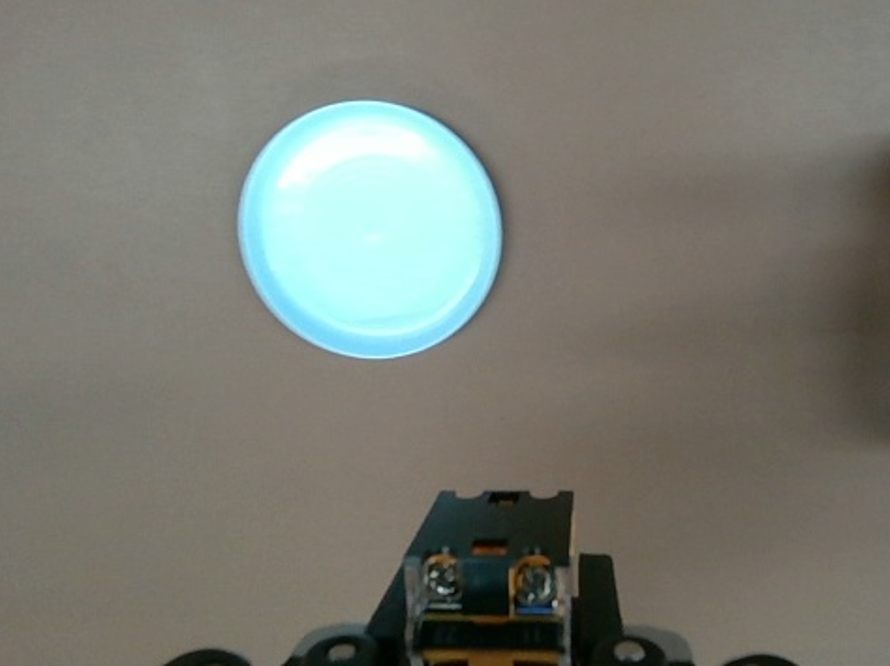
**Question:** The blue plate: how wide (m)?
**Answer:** Looks like 0.189 m.

